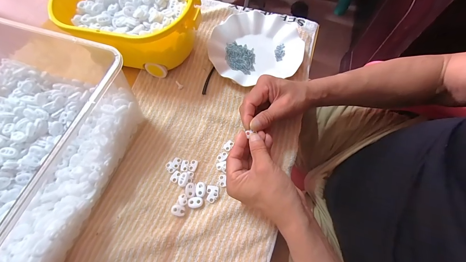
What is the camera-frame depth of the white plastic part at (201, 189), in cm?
31.7
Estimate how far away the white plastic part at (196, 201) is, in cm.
30.9
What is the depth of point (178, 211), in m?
0.303
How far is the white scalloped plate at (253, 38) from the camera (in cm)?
41.8
